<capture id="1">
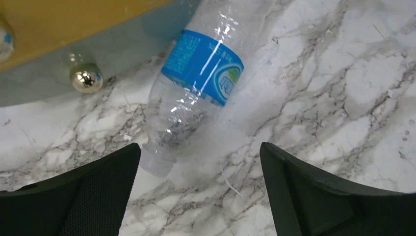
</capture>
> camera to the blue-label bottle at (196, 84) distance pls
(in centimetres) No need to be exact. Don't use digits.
Sixteen centimetres.
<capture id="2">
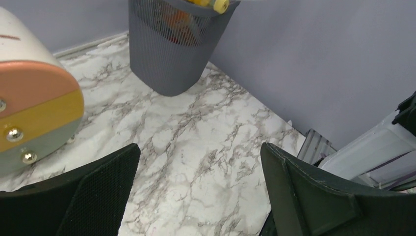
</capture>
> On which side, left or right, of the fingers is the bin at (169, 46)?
Left.
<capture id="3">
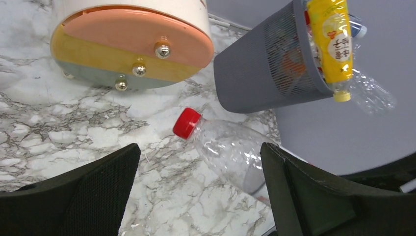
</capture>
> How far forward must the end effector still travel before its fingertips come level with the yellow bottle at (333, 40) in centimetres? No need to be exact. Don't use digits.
Thirty centimetres.
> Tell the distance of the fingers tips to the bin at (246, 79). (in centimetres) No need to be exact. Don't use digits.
Forty-four centimetres.
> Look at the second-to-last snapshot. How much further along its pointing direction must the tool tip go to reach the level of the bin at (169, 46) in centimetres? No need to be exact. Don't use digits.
Thirty-eight centimetres.
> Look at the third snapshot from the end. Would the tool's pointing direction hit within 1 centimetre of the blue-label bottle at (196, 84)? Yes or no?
No.
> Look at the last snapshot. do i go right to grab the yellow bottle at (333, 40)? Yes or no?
Yes.
